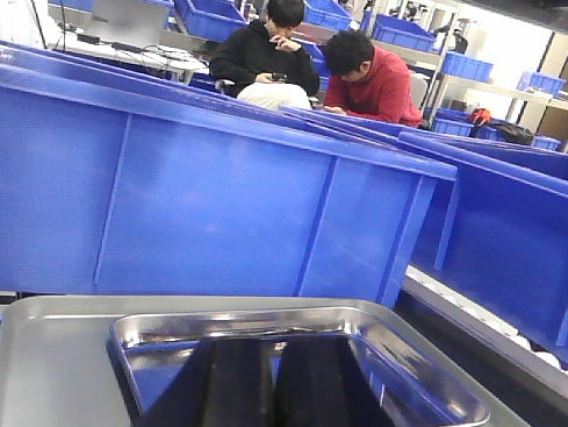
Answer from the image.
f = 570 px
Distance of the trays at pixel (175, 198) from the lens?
49.1 cm.
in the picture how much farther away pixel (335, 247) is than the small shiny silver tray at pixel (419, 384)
9.0 cm.
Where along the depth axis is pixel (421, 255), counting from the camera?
77.4 cm.
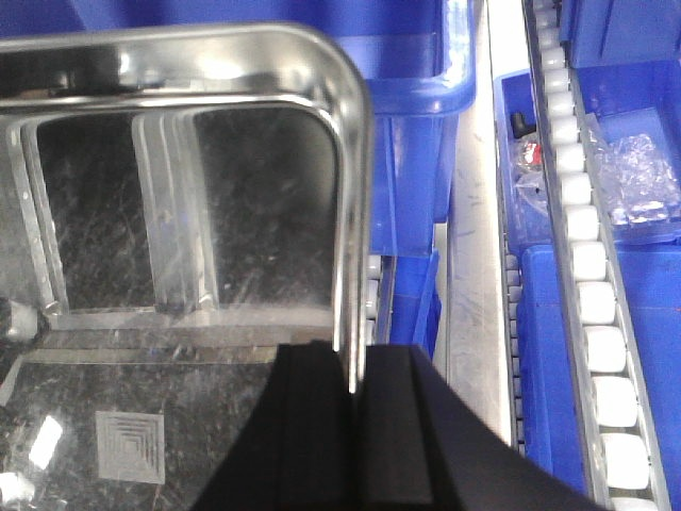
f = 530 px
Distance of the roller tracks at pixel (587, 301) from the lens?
36.3 cm.
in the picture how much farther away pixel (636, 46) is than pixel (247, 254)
32.7 cm.
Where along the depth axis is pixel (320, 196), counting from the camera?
16.9 cm.
